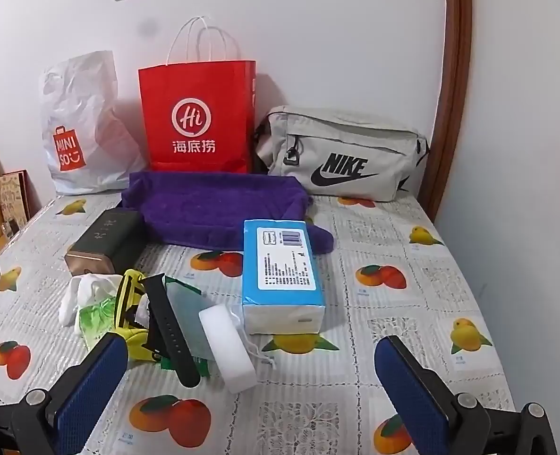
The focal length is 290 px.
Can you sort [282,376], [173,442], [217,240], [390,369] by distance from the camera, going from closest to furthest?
1. [390,369]
2. [173,442]
3. [282,376]
4. [217,240]

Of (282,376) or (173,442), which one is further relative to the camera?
(282,376)

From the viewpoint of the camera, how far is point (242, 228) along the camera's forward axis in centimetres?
43.7

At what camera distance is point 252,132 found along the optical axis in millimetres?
635

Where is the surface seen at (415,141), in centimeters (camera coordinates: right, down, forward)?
(31.6, -20.1, 60.2)

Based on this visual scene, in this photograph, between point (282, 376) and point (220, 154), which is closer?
point (282, 376)

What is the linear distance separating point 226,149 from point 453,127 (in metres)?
0.576

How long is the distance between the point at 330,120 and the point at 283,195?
19.0 cm

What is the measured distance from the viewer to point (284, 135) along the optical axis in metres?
0.599

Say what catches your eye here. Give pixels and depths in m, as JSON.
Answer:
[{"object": "yellow pouch", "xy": [129, 307], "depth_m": 0.271}, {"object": "dark box", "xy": [106, 243], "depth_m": 0.343}, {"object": "blue tissue pack", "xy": [281, 274], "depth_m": 0.329}, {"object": "white sponge block", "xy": [227, 340], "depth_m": 0.252}, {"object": "black watch strap", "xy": [170, 333], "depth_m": 0.261}, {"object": "purple towel", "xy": [217, 208], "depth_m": 0.548}]

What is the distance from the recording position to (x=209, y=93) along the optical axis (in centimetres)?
52.8

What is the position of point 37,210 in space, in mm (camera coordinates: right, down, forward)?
(-869, -86, 778)

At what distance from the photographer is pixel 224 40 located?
1.884 ft

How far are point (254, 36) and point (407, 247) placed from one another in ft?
1.850

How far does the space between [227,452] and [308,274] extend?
0.212 m

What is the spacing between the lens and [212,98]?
53.4 cm

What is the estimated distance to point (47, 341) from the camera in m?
0.261

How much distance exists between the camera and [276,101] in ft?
2.169
